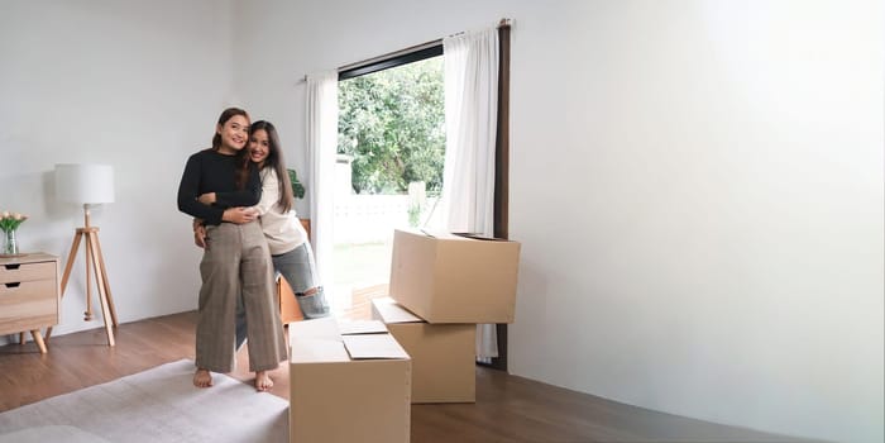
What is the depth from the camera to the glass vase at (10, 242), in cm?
299.2
